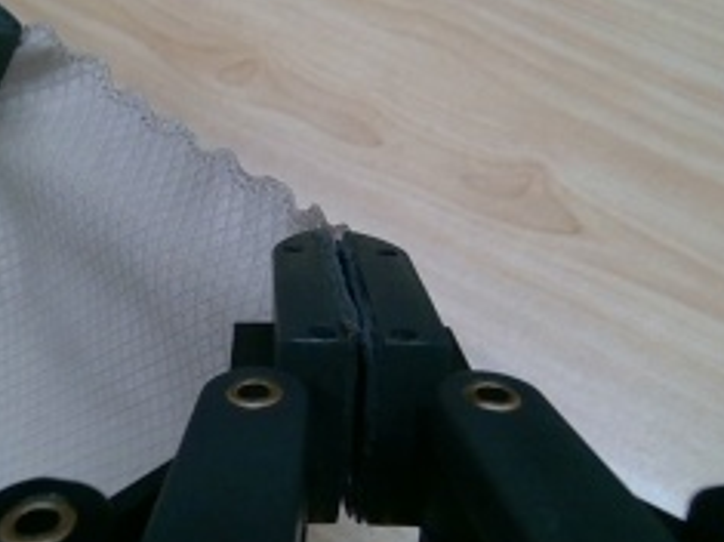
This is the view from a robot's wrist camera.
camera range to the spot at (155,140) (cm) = 13.3
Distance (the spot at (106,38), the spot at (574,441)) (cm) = 23.2
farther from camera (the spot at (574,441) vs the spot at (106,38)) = spot at (106,38)
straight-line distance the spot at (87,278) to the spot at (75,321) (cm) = 1.4
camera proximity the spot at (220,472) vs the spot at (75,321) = spot at (220,472)
